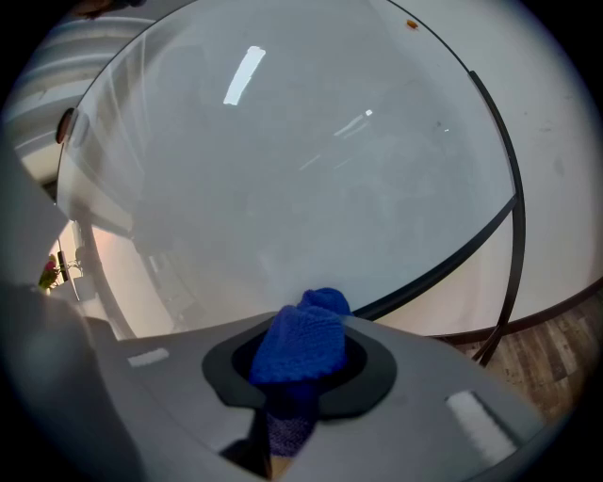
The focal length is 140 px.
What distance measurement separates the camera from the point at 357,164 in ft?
0.382

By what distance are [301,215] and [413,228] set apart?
0.385ft

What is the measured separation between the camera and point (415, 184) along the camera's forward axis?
0.120 m

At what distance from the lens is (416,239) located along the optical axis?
12.9 cm

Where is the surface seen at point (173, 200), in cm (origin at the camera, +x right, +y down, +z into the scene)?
(-12.5, -3.7, 10.8)

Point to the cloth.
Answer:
[307,343]

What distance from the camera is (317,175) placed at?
4.60 inches

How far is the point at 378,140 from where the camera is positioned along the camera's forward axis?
0.375ft

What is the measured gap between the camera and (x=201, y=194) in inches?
4.38

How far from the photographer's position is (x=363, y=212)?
12.3 cm

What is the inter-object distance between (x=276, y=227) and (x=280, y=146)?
0.072 m

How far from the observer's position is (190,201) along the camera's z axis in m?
0.111

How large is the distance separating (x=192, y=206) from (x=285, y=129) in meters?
0.112

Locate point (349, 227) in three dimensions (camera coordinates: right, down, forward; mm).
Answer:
(42, -10, 124)
